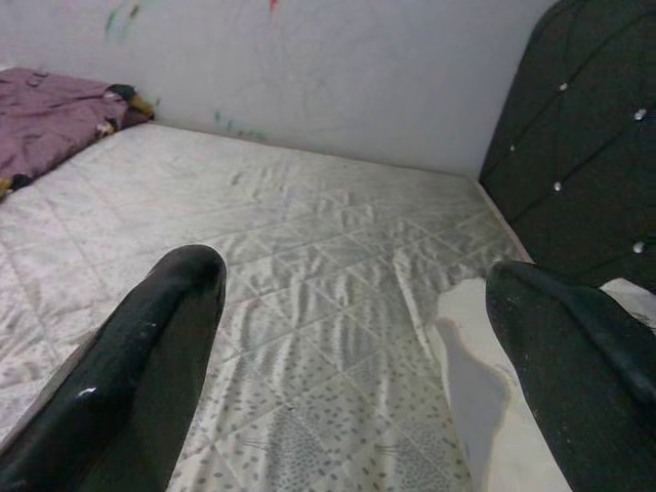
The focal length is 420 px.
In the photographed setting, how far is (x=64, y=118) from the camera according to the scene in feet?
3.678

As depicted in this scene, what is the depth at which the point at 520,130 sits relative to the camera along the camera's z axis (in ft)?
3.550

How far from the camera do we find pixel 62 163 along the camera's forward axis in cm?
97.6

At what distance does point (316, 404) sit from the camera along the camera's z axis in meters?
0.530

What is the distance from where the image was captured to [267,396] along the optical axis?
52.8cm

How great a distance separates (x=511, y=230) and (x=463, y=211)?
0.423 feet

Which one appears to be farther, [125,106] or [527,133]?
[125,106]

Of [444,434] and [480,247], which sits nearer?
[444,434]

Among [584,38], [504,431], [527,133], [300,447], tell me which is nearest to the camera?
[504,431]

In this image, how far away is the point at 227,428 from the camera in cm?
48.1

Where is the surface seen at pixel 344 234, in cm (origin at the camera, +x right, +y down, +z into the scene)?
(3.1, -2.1, 90.8)

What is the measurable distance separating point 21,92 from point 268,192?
78.3 cm

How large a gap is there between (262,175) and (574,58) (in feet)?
2.507

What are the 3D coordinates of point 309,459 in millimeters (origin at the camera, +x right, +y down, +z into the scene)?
(-24, 243, 467)

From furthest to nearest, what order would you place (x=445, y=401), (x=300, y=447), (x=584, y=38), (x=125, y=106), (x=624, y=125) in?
(x=125, y=106), (x=584, y=38), (x=624, y=125), (x=445, y=401), (x=300, y=447)

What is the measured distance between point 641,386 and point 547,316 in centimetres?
2.1

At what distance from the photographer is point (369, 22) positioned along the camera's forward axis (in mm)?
1140

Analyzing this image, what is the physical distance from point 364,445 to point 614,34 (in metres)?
0.864

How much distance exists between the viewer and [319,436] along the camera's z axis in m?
0.494

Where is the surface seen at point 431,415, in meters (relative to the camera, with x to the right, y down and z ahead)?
(0.132, 0.226, 0.547)

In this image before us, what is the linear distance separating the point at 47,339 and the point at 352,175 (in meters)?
0.838

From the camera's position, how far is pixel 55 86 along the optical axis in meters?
1.212

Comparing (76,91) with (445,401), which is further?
(76,91)
